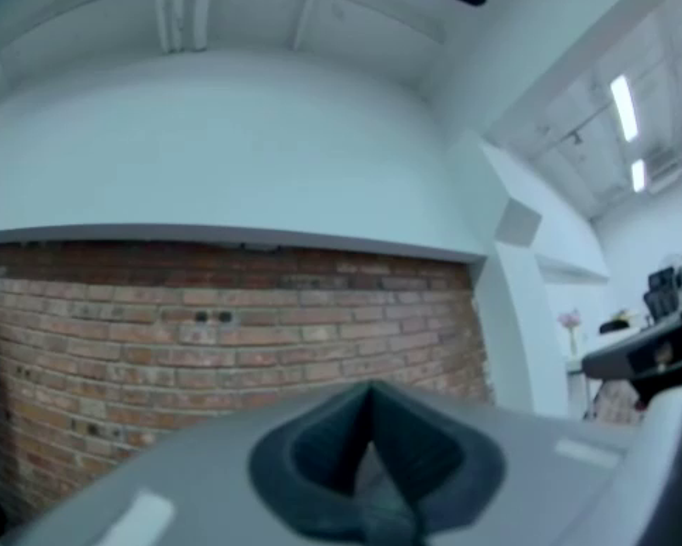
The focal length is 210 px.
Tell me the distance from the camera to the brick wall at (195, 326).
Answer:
0.544 meters
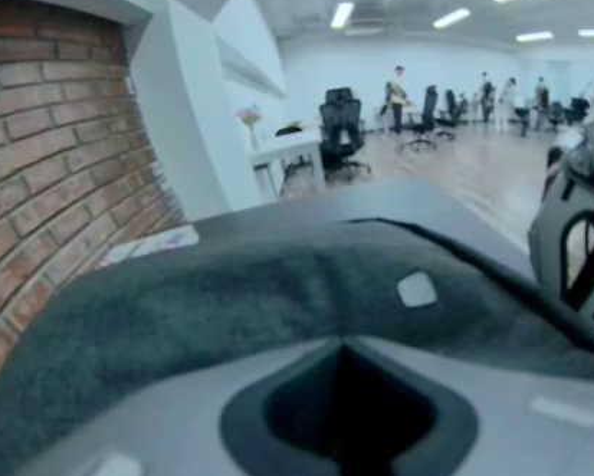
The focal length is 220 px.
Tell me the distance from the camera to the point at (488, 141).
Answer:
2.791 meters
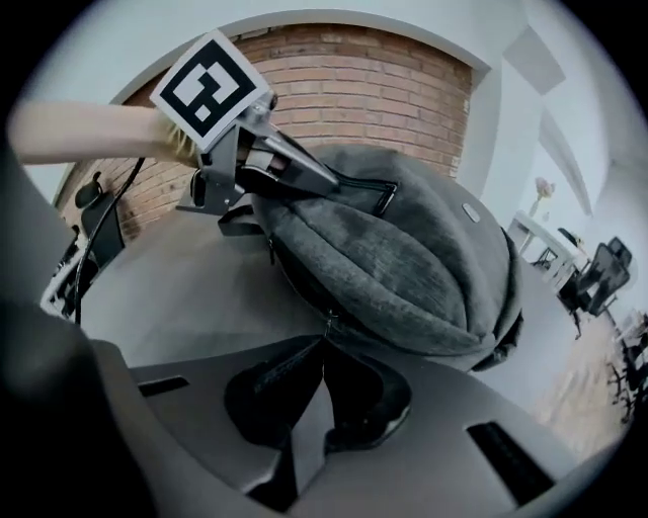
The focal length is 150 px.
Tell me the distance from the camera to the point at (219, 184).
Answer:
0.121 meters
